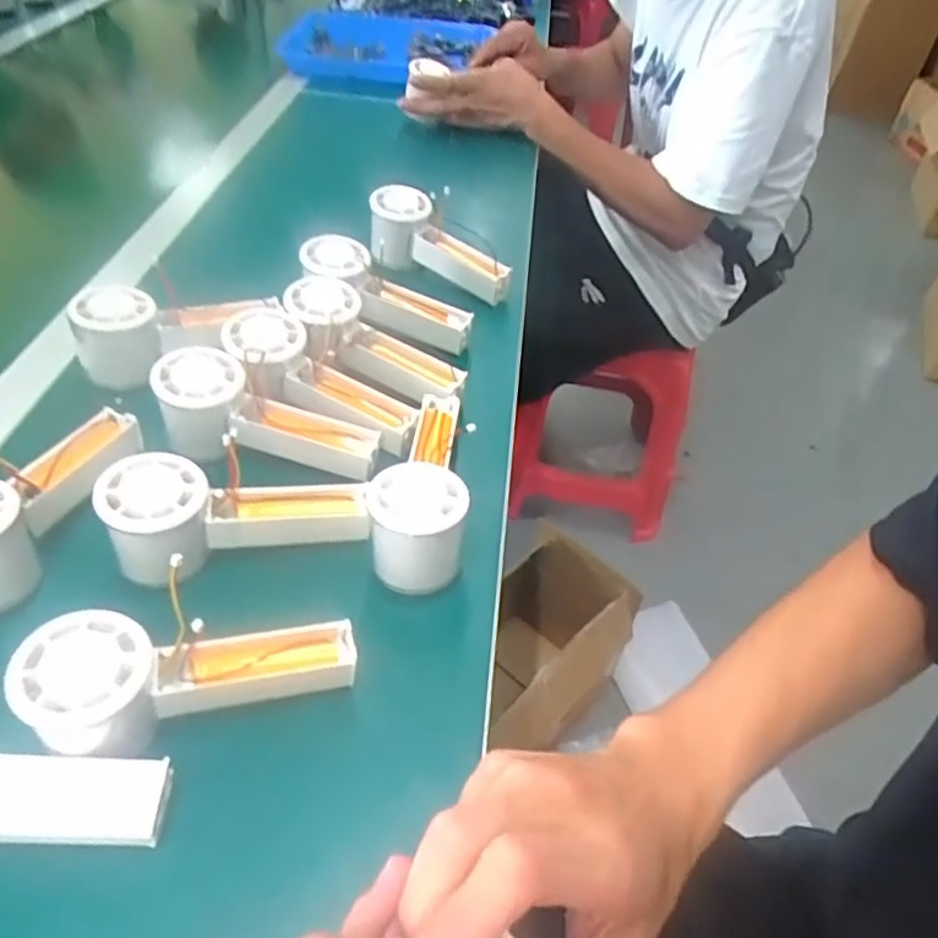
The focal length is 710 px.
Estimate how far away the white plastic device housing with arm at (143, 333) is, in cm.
54.0
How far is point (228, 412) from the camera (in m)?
0.448
